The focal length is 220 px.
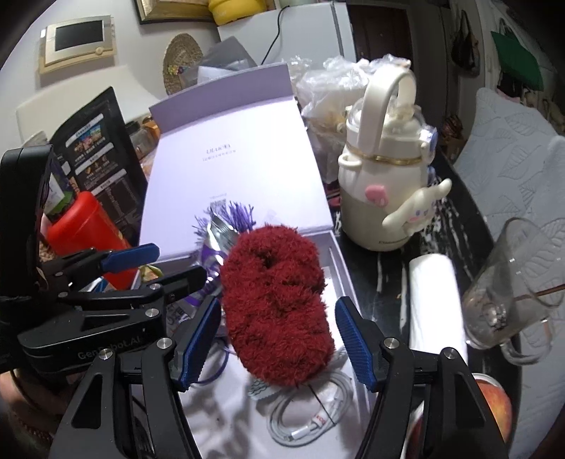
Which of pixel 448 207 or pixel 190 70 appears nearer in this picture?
pixel 448 207

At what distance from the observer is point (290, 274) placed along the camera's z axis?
0.404 ft

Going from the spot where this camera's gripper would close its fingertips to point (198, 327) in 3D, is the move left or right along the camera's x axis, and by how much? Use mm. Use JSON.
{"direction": "left", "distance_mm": 36}

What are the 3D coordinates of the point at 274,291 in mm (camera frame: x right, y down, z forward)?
(-2, 28, 119)

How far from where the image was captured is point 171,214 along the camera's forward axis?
0.753 ft

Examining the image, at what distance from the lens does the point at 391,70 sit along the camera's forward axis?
11.1cm

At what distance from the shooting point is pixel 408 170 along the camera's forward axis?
15.3cm

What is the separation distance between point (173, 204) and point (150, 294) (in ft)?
0.523

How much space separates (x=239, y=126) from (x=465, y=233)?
0.348 metres

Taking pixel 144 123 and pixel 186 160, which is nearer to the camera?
pixel 186 160

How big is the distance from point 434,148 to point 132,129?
51.2 cm

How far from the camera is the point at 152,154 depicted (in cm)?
38.8

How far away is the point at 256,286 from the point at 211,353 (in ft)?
0.391

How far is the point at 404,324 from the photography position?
17.4 cm

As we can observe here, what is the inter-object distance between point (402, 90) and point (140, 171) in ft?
1.156

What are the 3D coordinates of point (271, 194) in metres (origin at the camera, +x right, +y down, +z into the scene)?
(-0.007, -0.048, 0.217)

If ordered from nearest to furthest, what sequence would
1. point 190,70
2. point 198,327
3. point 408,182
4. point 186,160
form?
point 198,327
point 408,182
point 186,160
point 190,70

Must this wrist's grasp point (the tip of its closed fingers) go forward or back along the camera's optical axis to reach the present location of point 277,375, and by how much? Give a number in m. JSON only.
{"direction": "back", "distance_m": 0.031}

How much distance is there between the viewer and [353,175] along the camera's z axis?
182 millimetres

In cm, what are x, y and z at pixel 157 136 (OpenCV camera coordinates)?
(-27.2, -23.6, 39.7)

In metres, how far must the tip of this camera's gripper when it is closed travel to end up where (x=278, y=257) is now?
0.027

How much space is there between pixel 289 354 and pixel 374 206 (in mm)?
143

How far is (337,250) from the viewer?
182mm

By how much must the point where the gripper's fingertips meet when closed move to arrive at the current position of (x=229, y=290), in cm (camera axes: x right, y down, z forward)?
(-3.1, -0.6, 0.0)

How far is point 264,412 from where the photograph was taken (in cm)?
14.2

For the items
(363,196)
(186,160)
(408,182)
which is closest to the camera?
(408,182)
